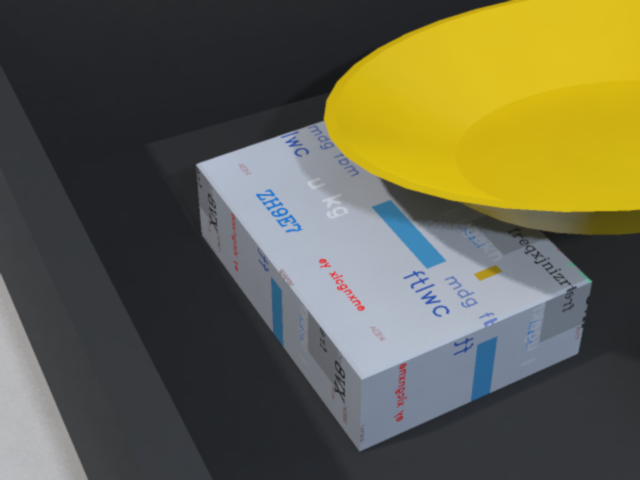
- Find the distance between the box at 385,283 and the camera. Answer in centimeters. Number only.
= 33.3
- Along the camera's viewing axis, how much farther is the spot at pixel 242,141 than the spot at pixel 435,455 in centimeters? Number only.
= 9.6
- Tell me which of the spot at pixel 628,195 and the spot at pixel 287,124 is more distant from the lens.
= spot at pixel 287,124
